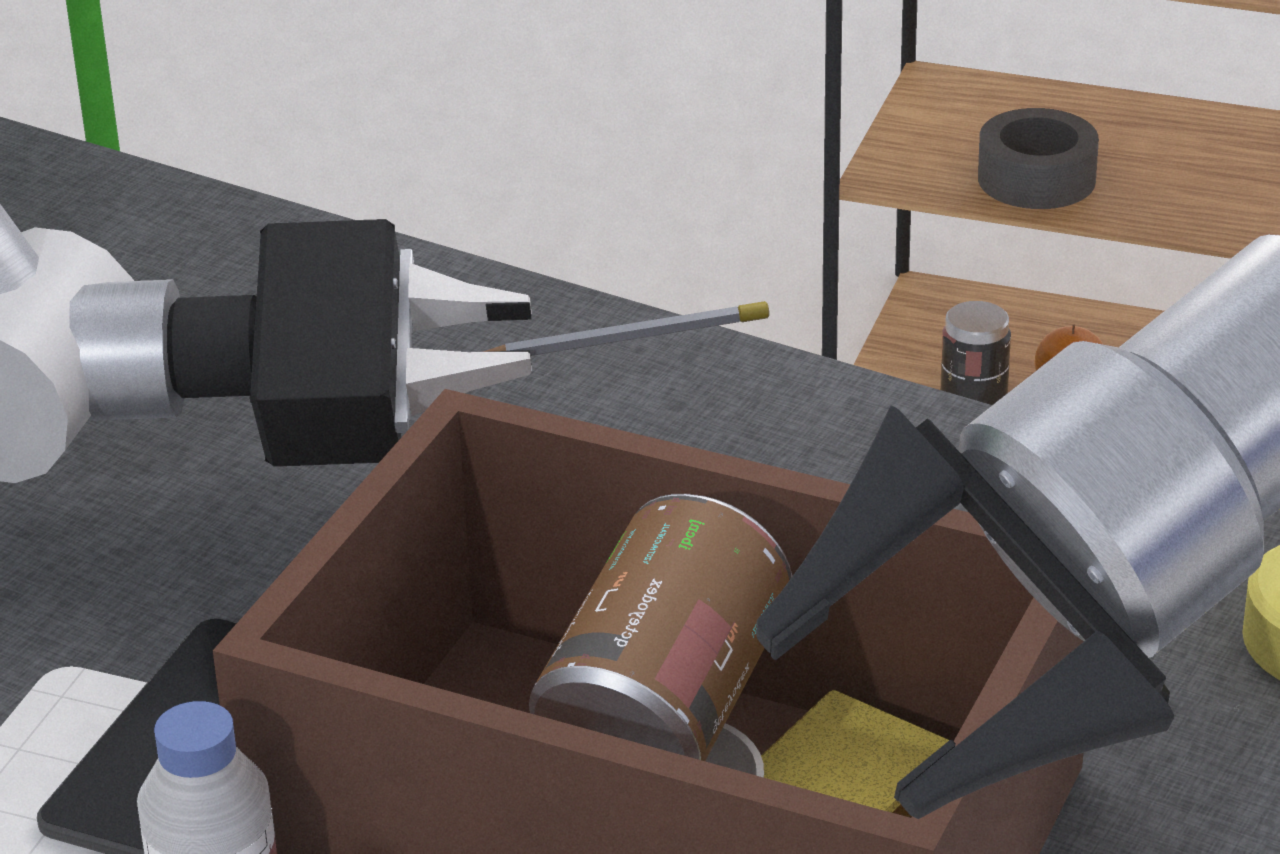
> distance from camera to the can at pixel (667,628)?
1.22 m
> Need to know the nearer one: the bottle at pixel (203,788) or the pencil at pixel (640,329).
The bottle
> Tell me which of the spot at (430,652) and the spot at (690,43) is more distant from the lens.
The spot at (690,43)
